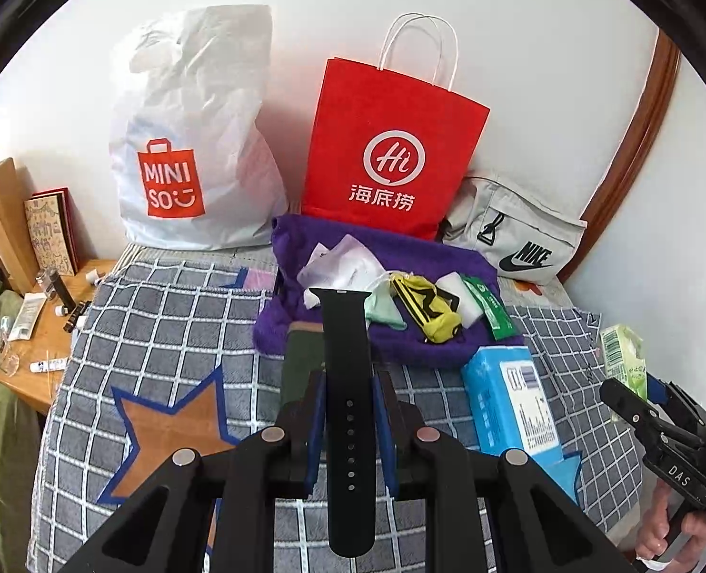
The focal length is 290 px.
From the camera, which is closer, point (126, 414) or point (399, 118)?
point (126, 414)

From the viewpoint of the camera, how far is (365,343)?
0.434 feet

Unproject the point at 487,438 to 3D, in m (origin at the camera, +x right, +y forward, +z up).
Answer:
(0.151, 0.268, -0.165)

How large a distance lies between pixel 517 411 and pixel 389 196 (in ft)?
1.09

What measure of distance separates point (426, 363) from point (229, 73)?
15.02 inches

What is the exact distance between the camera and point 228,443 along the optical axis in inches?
8.83

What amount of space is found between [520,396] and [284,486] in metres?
0.30

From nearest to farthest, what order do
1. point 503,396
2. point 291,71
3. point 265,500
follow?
point 265,500
point 503,396
point 291,71

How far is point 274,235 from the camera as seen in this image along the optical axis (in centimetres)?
38.3

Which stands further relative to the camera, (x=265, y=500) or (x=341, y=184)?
(x=341, y=184)

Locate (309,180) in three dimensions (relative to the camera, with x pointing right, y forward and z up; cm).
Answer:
(-6.1, 39.6, 15.1)

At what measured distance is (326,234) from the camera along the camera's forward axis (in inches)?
17.24

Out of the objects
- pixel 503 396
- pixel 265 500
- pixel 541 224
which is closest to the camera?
pixel 265 500

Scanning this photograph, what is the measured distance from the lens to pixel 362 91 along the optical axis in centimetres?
30.3

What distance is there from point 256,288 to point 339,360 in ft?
0.86

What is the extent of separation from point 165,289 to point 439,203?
40.8 cm

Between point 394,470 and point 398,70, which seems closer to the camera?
point 394,470

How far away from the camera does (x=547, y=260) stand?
49.5 centimetres

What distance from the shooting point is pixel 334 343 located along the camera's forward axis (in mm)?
131

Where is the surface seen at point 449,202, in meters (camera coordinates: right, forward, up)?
(0.152, 0.432, 0.133)

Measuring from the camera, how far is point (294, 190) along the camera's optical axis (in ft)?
1.60

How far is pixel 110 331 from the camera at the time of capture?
0.833 ft

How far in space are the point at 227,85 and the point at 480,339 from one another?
441 mm
